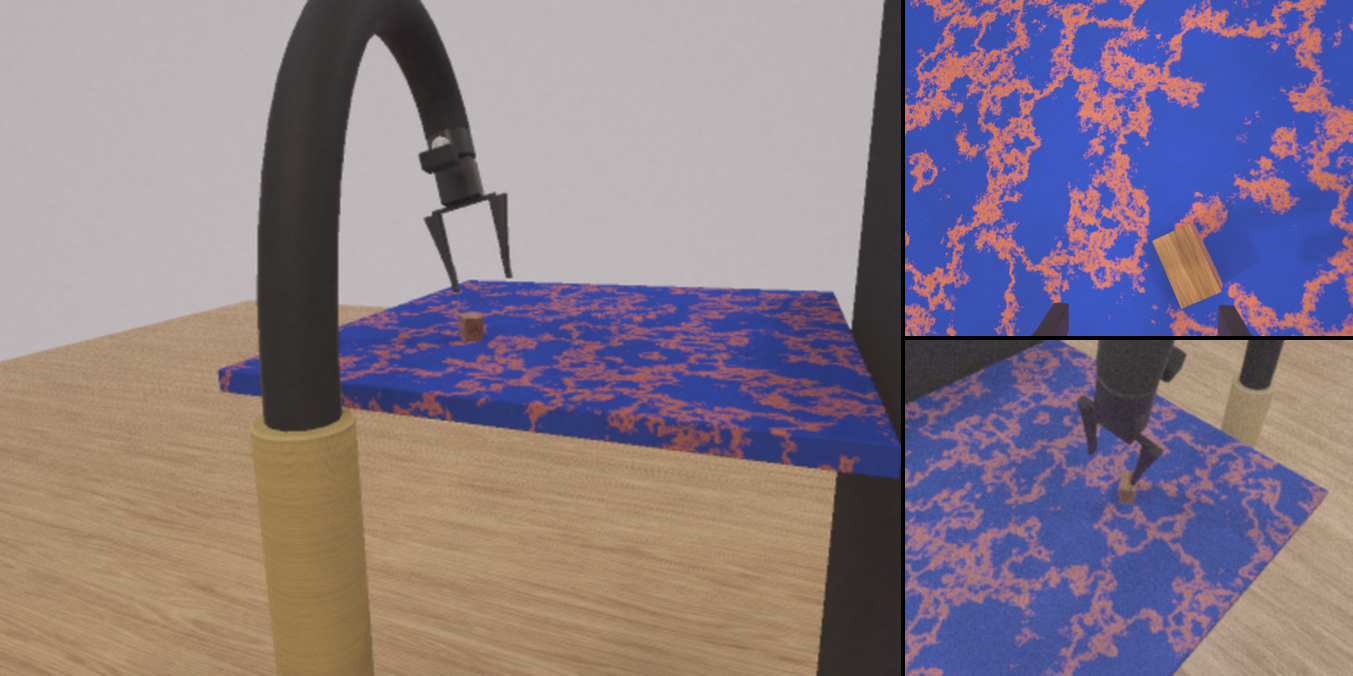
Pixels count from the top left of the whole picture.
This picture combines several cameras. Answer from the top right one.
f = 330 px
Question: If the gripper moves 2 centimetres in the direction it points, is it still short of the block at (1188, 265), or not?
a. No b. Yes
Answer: b

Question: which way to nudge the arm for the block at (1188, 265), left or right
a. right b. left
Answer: a

